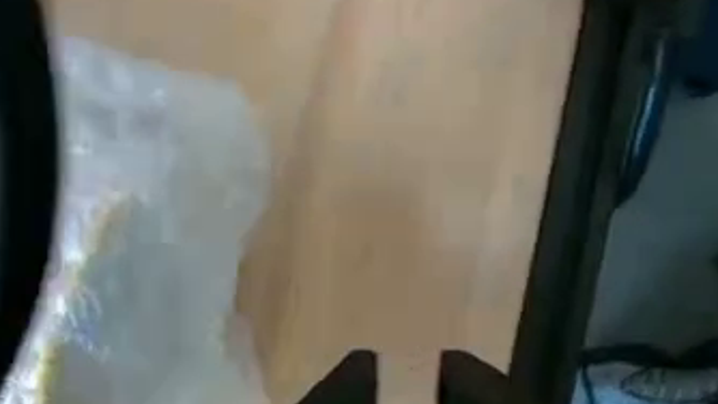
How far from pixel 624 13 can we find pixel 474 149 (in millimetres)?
61

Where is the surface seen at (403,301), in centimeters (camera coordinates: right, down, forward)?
(1.4, 3.2, 22.2)

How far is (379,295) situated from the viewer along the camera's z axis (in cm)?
22.2

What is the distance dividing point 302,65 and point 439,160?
52 mm

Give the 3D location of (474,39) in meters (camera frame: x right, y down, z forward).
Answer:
(0.036, -0.050, 0.221)

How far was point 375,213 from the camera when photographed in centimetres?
22.1

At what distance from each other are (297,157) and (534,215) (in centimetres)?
7.7

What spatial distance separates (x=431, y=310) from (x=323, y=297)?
0.04 metres

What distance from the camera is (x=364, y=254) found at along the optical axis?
8.73 inches

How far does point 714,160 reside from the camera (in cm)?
99.1

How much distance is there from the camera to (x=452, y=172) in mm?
221

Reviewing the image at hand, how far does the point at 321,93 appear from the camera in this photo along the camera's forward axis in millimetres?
222

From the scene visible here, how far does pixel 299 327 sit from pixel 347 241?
32 millimetres

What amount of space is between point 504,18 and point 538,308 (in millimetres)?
91

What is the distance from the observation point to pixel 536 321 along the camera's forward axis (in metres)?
0.22

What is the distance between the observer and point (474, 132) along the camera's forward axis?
0.725ft

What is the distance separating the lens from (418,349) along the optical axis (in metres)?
0.22

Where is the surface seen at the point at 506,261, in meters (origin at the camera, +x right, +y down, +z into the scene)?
(0.046, 0.019, 0.220)
